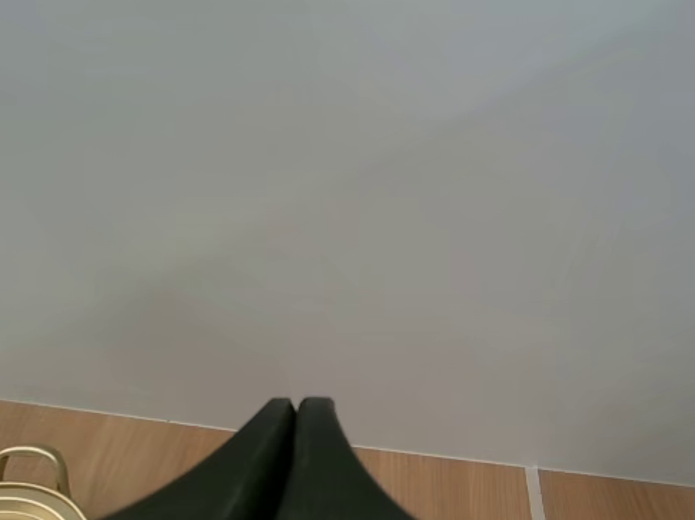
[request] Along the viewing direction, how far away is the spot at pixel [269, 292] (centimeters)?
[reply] 41.3 centimeters
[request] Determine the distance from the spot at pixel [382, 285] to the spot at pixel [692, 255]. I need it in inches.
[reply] 8.0 inches
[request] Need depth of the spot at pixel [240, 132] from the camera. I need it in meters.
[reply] 0.333 meters
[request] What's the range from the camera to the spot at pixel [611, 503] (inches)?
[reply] 19.3 inches
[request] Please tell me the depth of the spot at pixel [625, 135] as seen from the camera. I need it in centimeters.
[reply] 30.1 centimeters
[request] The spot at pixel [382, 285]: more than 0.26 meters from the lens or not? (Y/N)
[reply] Y
